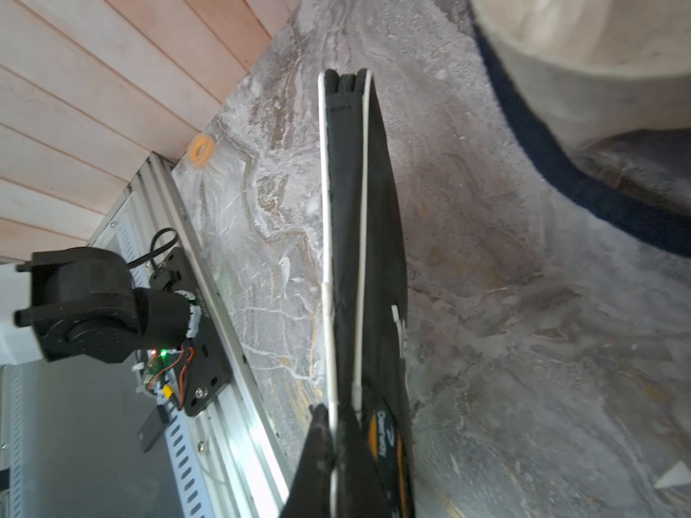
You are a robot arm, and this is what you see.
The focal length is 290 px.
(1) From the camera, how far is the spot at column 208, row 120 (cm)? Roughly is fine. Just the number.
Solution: 48
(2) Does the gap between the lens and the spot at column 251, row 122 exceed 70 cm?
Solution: no
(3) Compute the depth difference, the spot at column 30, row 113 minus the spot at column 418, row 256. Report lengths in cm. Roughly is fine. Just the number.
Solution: 11
